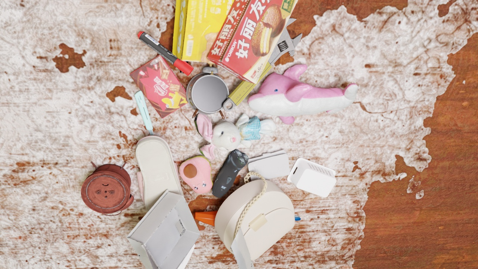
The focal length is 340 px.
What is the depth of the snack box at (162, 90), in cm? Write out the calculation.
Opposite edges: (145, 63), (176, 110)
Real size across the line of sight ≈ 13.6 cm
Size in the image = √((176 - 145)² + (110 - 63)²) = 56 px
Depth = focal length × real size / size in the image = 340 × 13.6 / 56 = 82.6 cm
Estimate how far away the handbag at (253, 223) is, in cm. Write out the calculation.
Opposite edges: (226, 248), (284, 192)
Real size across the line of sight ≈ 21.9 cm
Size in the image = √((284 - 226)² + (248 - 192)²) = 81 px
Depth = focal length × real size / size in the image = 340 × 21.9 / 81 = 91.9 cm
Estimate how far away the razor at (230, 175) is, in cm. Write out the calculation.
Opposite edges: (242, 152), (213, 195)
Real size across the line of sight ≈ 13.9 cm
Size in the image = √((242 - 213)² + (195 - 152)²) = 52 px
Depth = focal length × real size / size in the image = 340 × 13.9 / 52 = 90.9 cm
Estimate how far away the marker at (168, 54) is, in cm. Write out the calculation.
Opposite edges: (138, 33), (191, 72)
Real size across the line of sight ≈ 15.2 cm
Size in the image = √((191 - 138)² + (72 - 33)²) = 66 px
Depth = focal length × real size / size in the image = 340 × 15.2 / 66 = 78.3 cm
